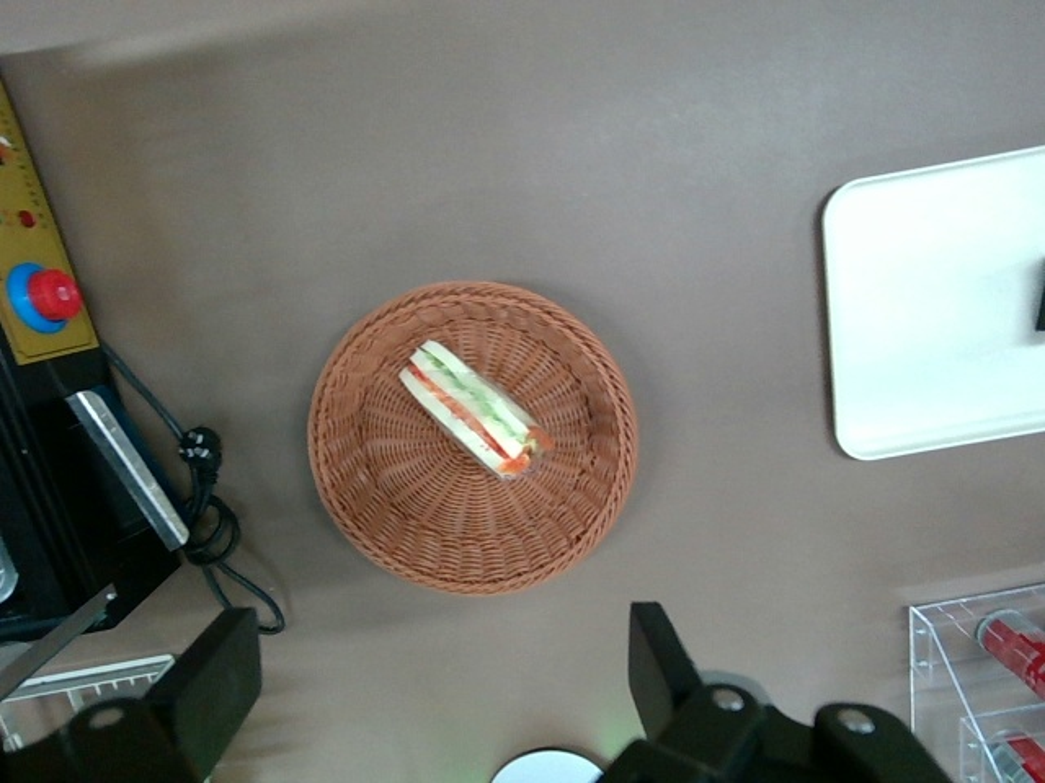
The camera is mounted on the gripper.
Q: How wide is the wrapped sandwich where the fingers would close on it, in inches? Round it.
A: 2
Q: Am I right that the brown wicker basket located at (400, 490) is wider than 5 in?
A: Yes.
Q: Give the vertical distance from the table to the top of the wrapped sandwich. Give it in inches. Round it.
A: 5
